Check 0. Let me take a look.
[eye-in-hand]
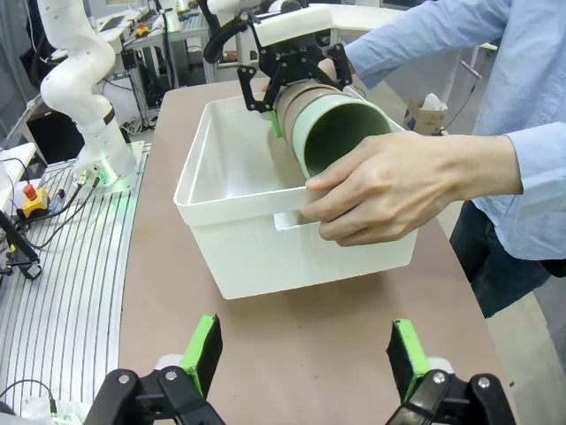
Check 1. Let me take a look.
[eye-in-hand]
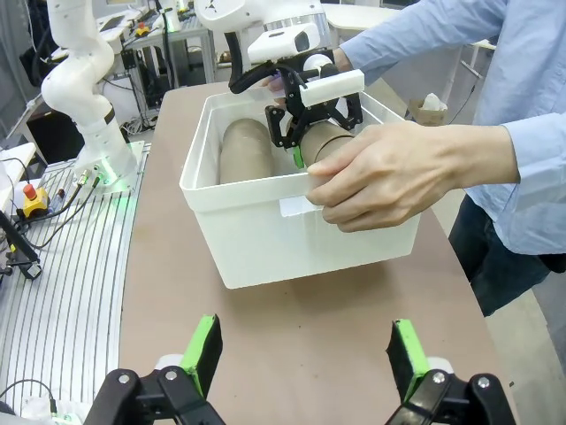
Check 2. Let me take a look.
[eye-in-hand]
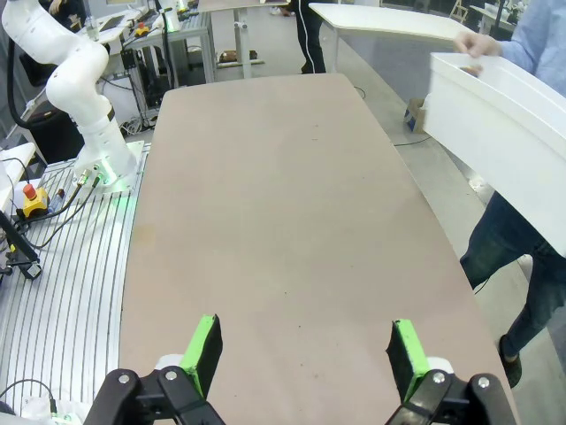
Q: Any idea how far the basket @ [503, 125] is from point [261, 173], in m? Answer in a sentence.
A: I get 0.485 m.
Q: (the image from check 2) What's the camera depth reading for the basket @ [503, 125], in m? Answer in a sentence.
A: The camera is 0.372 m from the basket @ [503, 125].
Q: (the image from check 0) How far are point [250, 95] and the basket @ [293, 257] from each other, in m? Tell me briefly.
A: roughly 0.208 m
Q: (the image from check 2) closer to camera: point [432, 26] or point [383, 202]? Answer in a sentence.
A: Point [383, 202] is closest.
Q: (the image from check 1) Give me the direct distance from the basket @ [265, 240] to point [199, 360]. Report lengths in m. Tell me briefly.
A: 0.266 m
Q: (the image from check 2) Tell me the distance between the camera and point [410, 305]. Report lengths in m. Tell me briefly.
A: Somewhere near 0.479 m.
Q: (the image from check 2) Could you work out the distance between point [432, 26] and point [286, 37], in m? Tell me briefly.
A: Best guess: 2.660 m.
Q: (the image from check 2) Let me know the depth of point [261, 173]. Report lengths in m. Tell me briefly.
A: Maybe 0.680 m.
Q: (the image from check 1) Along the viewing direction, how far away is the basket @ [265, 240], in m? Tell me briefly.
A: 0.365 m, roughly.
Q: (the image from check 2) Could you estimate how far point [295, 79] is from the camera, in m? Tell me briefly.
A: 0.972 m, roughly.
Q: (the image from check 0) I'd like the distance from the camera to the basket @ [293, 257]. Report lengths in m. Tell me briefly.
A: Roughly 0.356 m from the viewpoint.
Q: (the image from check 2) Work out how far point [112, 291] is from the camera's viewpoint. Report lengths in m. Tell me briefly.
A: Approximately 0.651 m.
